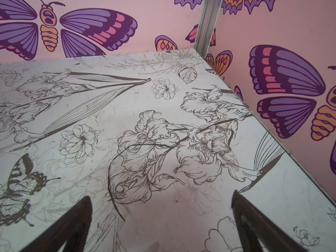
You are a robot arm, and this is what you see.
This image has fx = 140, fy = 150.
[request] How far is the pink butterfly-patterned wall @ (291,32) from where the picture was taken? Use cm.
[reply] That's 24.2 cm.
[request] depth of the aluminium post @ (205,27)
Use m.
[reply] I'd say 0.411 m.
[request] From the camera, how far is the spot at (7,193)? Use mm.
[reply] Estimated at 154 mm.
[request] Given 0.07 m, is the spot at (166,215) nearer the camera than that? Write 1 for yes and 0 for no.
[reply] 0
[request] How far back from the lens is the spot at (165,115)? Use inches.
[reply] I'd estimate 9.7 in.
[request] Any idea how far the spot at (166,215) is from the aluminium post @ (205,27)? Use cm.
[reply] They're about 45.5 cm apart.
